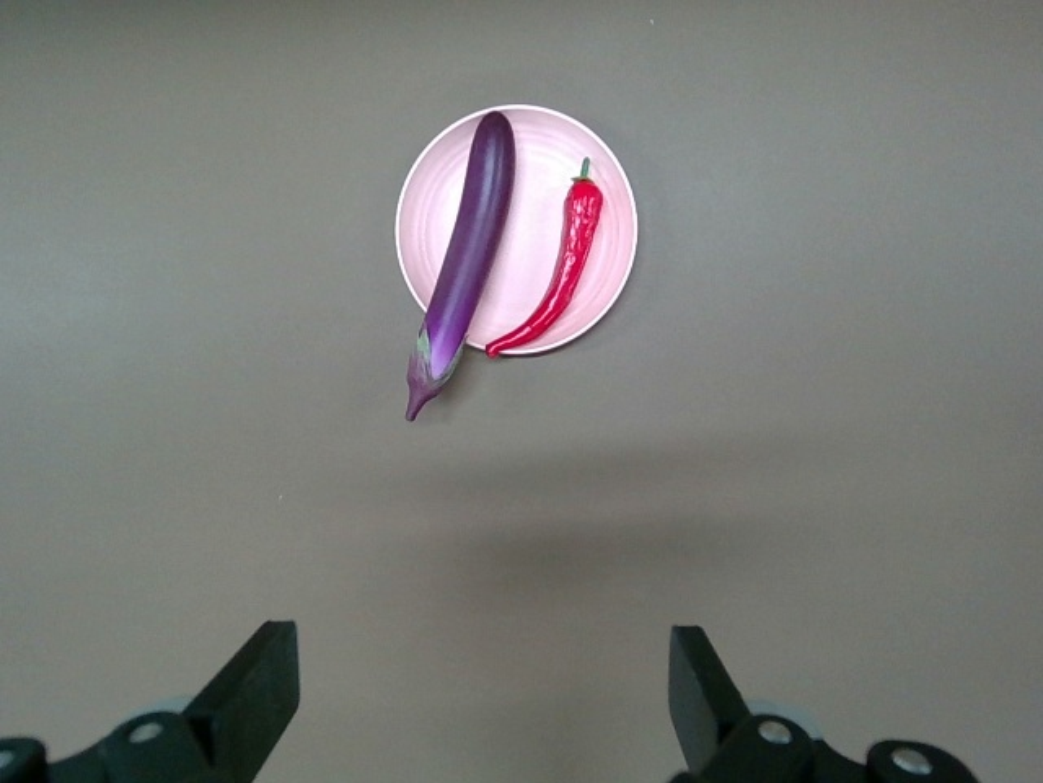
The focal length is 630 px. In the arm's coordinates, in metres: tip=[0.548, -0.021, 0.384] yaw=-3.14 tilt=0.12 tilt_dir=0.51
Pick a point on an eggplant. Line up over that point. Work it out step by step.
Eggplant: pixel (479, 224)
Going straight down, the gripper lands at: (563, 403)
Error right in the image: about -0.062 m
Error up in the image: about 0.147 m
Image right, in the arm's axes = (cos(yaw), sin(yaw)) = (cos(-3.14), sin(-3.14)) = (-1.000, -0.002)
Image up, in the arm's axes = (-sin(yaw), cos(yaw)) = (0.002, -1.000)
Move = error right * image right + error up * image up = -0.062 * (-1.000, -0.002) + 0.147 * (0.002, -1.000) = (0.062, -0.147) m
Goal = tip + move = (0.548, -0.021) + (0.062, -0.147) = (0.610, -0.168) m
Length of the move = sqrt(0.062^2 + (-0.147)^2) = 0.160 m
Lined up already (within 0.02 m)? 0.160 >= 0.02, so no
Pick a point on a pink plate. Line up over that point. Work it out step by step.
Pink plate: pixel (551, 142)
Going straight down, the gripper lands at: (563, 403)
Error right in the image: about -0.008 m
Error up in the image: about 0.216 m
Image right, in the arm's axes = (cos(yaw), sin(yaw)) = (cos(-3.14), sin(-3.14)) = (-1.000, -0.002)
Image up, in the arm's axes = (-sin(yaw), cos(yaw)) = (0.002, -1.000)
Move = error right * image right + error up * image up = -0.008 * (-1.000, -0.002) + 0.216 * (0.002, -1.000) = (0.008, -0.216) m
Goal = tip + move = (0.548, -0.021) + (0.008, -0.216) = (0.556, -0.237) m
Length of the move = sqrt(0.008^2 + (-0.216)^2) = 0.216 m
Lined up already (within 0.02 m)? 0.216 >= 0.02, so no
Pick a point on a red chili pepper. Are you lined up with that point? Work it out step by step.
Red chili pepper: pixel (584, 196)
Going straight down, the gripper lands at: (563, 403)
Error right in the image: about 0.019 m
Error up in the image: about 0.168 m
Image right, in the arm's axes = (cos(yaw), sin(yaw)) = (cos(-3.14), sin(-3.14)) = (-1.000, -0.002)
Image up, in the arm's axes = (-sin(yaw), cos(yaw)) = (0.002, -1.000)
Move = error right * image right + error up * image up = 0.019 * (-1.000, -0.002) + 0.168 * (0.002, -1.000) = (-0.019, -0.168) m
Goal = tip + move = (0.548, -0.021) + (-0.019, -0.168) = (0.529, -0.189) m
Length of the move = sqrt((-0.019)^2 + (-0.168)^2) = 0.169 m
Lined up (within 0.02 m)? 0.169 >= 0.02, so no
